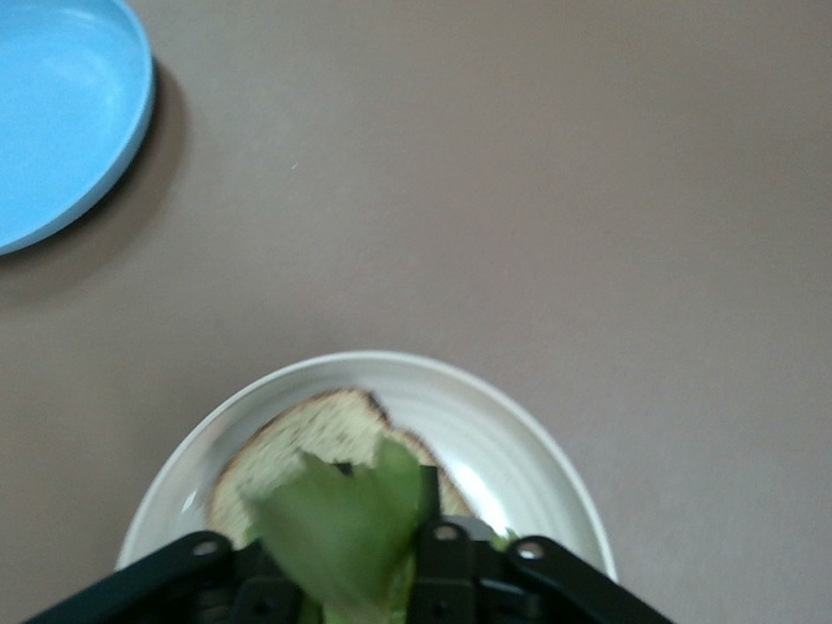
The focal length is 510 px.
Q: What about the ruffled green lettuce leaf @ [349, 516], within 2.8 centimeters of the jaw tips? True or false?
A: False.
